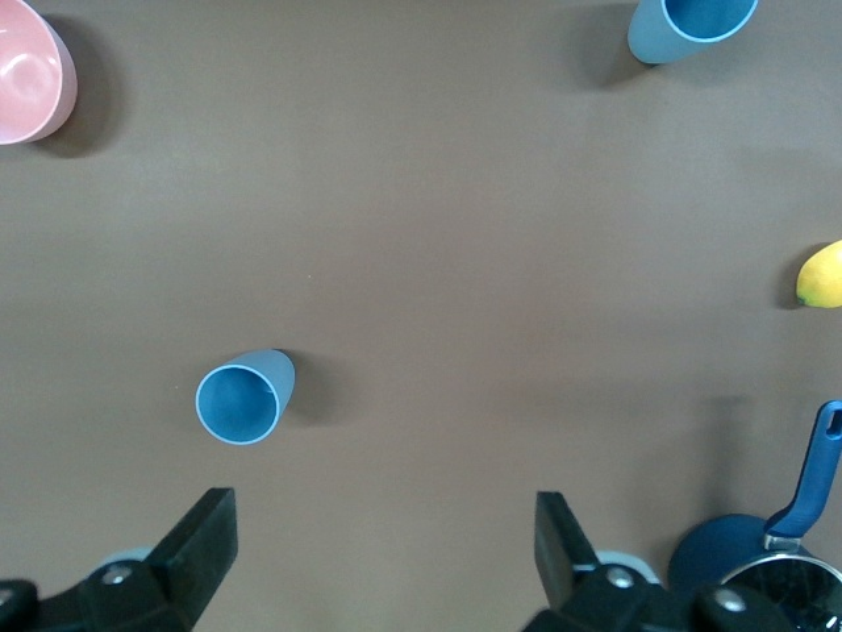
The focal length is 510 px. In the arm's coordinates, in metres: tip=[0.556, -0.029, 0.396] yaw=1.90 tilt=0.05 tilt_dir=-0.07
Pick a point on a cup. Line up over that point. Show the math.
Cup: pixel (244, 395)
Where the gripper would land: (418, 312)
Error right in the image ≈ -0.184 m
Error up in the image ≈ -0.081 m
Image right, in the arm's axes = (cos(yaw), sin(yaw)) = (cos(1.90), sin(1.90)) = (-0.323, 0.946)
Image up, in the arm's axes = (-sin(yaw), cos(yaw)) = (-0.946, -0.323)
Move = error right × image right + error up × image up = -0.184 × (-0.323, 0.946) + (-0.081) × (-0.946, -0.323) = (0.136, -0.148) m
Goal = tip + move = (0.556, -0.029) + (0.136, -0.148) = (0.692, -0.177) m
Distance to move = √(0.136² + (-0.148)²) = 0.201 m
Lined up to begin with (within 0.02 m)? 0.201 ≥ 0.02, so no
